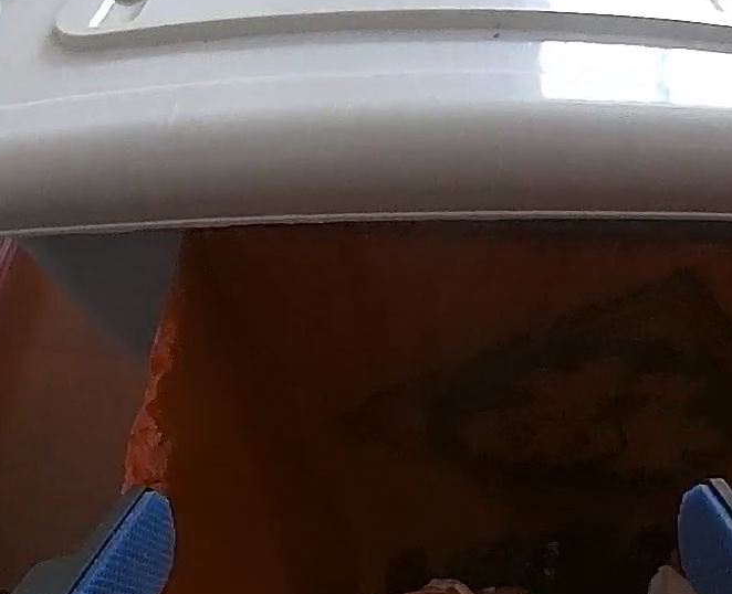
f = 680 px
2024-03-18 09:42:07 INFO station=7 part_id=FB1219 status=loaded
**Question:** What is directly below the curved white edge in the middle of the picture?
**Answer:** A dark reddish-brown surface

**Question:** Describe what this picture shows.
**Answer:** A gripper with blue-tipped fingers is facing a dark, orange-brown area with a darker pattern on it, beneath a glossy white curved surface.

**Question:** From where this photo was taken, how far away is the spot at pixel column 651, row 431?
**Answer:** 292 millimetres

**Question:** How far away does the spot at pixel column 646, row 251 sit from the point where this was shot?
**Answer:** 204 millimetres

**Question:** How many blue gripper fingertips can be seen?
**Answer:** Two blue gripper fingertips can be seen.

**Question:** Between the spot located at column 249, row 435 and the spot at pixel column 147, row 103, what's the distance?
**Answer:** 122 millimetres

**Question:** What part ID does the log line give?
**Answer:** The part ID is FB1219.

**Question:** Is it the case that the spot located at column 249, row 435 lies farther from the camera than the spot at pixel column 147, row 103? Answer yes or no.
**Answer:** yes

